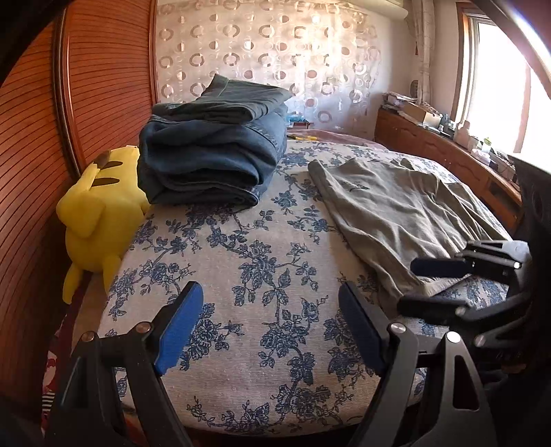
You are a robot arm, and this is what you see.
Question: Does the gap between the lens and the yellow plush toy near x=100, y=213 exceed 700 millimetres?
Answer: no

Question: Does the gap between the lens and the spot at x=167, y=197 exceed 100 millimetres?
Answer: yes

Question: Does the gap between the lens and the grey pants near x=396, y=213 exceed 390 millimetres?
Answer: no

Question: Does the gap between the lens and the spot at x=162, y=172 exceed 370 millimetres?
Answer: no

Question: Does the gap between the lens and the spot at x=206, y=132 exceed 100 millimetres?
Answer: yes

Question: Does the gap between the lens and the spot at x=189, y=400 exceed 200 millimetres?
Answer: no

